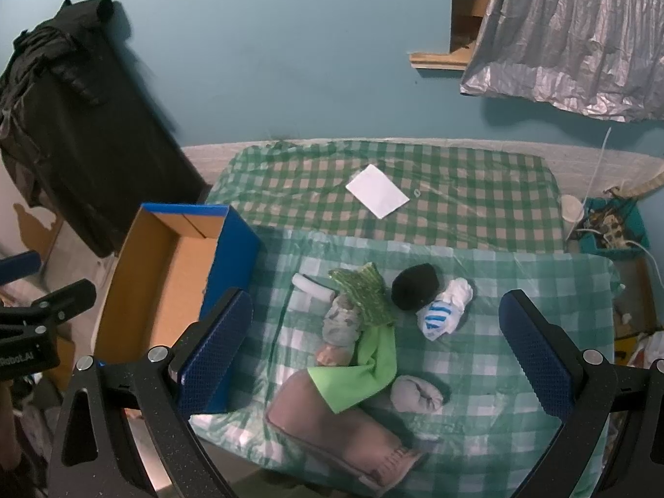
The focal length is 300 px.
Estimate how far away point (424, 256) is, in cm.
45.6
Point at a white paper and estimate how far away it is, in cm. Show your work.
Position in the image: (372, 188)
Edges: (365, 205), (389, 180)
Apparent size = √((389 - 365)² + (205 - 180)²) = 35 px
Physical size ≈ 11.2 cm
Depth = focal length · physical size / apparent size = 300 · 11.2 / 35 = 96.0 cm
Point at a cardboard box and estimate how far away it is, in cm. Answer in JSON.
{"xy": [182, 253], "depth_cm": 49.6}
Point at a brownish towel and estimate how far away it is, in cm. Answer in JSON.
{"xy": [350, 440], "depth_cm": 27.6}
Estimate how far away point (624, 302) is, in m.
0.94
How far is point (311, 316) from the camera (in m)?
0.42
